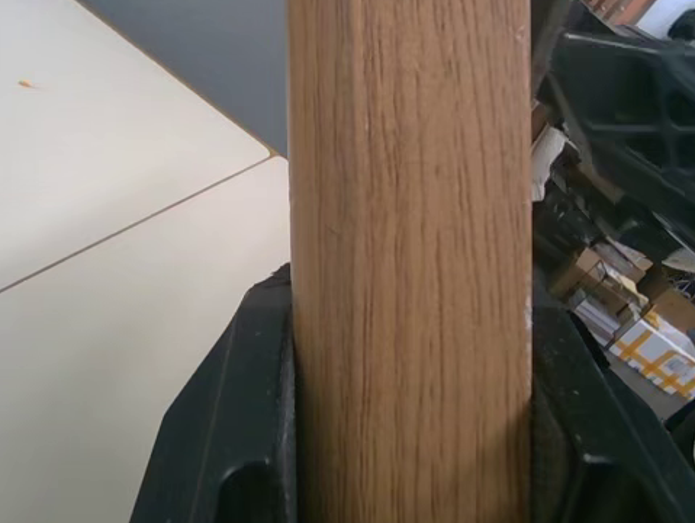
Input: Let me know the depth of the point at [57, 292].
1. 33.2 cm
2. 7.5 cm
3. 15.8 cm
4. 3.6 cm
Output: 1
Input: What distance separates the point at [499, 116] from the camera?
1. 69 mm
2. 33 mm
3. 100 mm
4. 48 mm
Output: 1
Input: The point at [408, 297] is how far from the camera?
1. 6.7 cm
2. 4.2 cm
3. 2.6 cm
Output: 1
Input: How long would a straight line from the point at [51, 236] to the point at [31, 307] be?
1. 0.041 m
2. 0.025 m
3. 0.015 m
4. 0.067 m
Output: 4
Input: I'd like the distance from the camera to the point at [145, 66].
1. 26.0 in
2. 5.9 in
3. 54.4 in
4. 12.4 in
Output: 1
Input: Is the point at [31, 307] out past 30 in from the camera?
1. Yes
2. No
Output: 2
